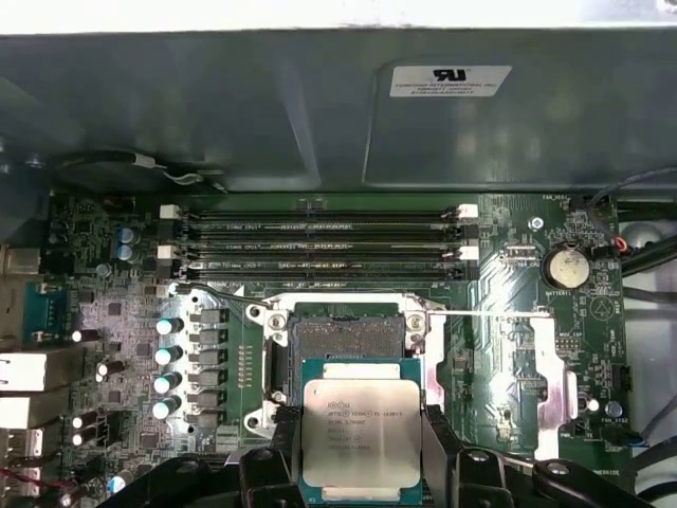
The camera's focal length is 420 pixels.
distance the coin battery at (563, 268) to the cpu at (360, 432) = 13 cm
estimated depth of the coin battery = 21 cm
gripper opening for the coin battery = 2 cm
